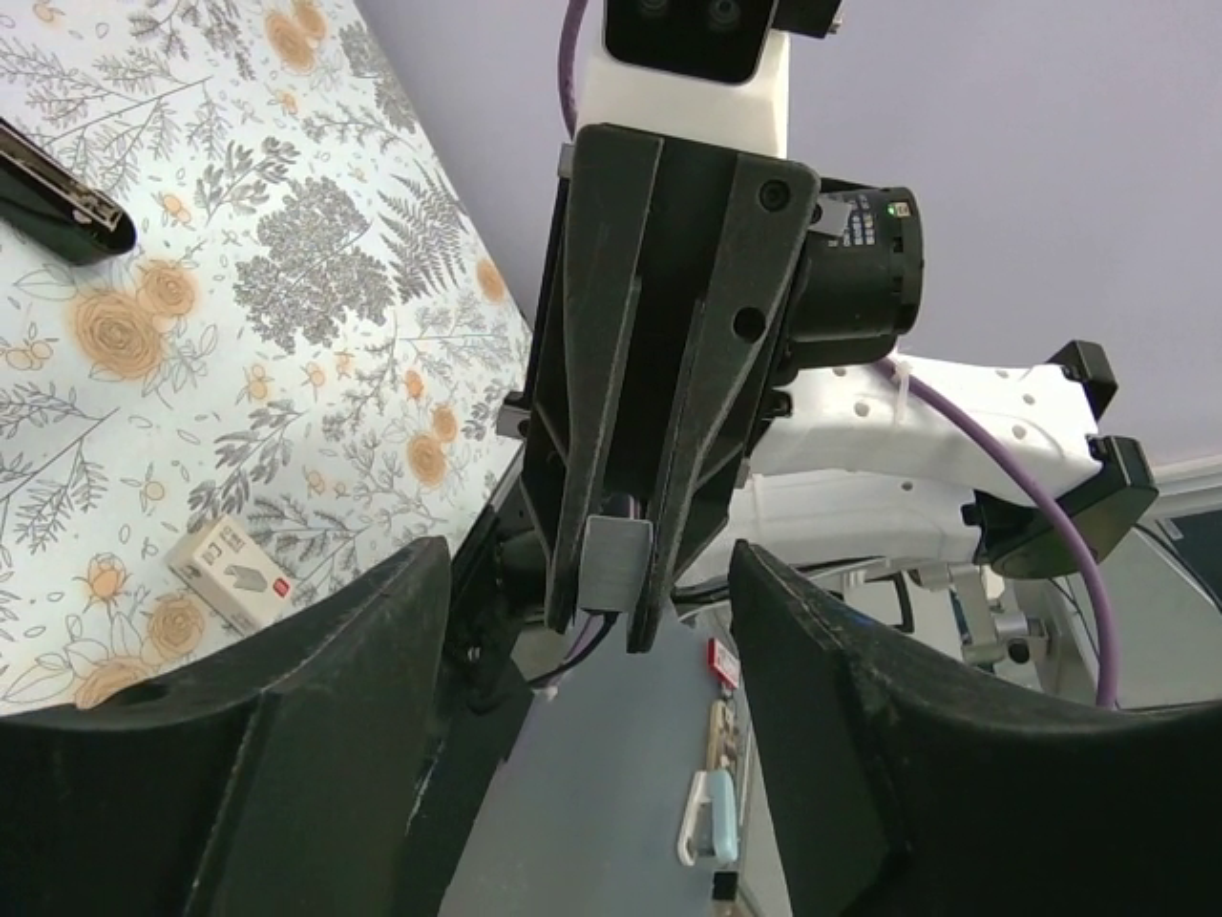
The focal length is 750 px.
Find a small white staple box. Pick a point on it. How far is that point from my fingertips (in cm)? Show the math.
Where the fingertips would meet: at (589, 556), depth ≈ 14.9 cm
Small white staple box: at (218, 562), depth ≈ 35.6 cm
Forward = object depth − fingertip depth = 35.6 − 14.9 = 20.7 cm
Right of the fingertips ≈ -17.9 cm
Down from the fingertips ≈ 2.8 cm
Straight-line distance = √(forward² + right² + down²) = √(20.7² + (-17.9)² + 2.8²) = 27.5 cm
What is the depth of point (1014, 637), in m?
0.95
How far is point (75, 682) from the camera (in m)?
0.30
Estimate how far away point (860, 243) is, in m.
0.27
